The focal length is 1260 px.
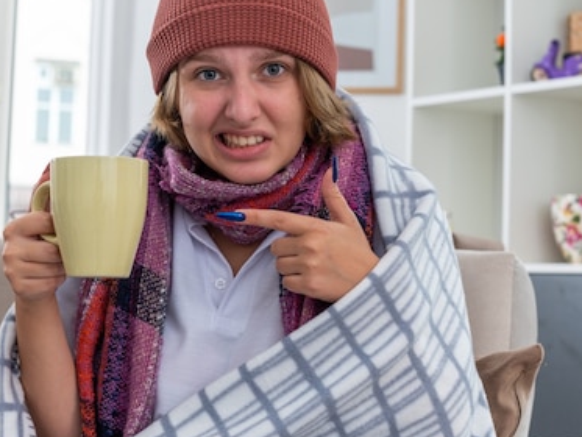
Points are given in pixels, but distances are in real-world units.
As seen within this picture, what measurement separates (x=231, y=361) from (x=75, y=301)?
0.21 metres

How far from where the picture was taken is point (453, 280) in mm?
1444

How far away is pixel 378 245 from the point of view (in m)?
1.44

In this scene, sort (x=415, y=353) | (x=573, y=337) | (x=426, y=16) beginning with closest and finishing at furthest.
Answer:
1. (x=415, y=353)
2. (x=573, y=337)
3. (x=426, y=16)

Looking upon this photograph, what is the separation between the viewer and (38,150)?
15.2 feet

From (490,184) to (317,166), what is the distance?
7.53 ft

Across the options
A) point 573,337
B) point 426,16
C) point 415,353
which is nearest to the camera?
point 415,353

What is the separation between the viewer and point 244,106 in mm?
1383

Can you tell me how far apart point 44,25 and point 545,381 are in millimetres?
2464

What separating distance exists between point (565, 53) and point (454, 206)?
0.60 m

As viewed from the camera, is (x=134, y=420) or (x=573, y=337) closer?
(x=134, y=420)

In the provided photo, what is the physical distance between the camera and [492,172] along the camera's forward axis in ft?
12.2

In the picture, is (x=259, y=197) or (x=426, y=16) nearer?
(x=259, y=197)

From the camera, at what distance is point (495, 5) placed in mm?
3741

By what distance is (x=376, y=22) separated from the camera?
157 inches

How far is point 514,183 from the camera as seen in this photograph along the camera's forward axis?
10.6 ft

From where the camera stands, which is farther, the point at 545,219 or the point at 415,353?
the point at 545,219

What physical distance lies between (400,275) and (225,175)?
0.27 metres

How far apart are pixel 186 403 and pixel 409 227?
306 millimetres

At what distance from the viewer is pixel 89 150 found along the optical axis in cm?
423

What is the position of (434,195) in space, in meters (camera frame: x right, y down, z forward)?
(0.16, -0.03, 1.44)

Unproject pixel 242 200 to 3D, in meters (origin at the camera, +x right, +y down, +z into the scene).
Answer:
(-0.06, -0.02, 1.44)

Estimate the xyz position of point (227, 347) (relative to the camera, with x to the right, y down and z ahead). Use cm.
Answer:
(-7, 15, 143)
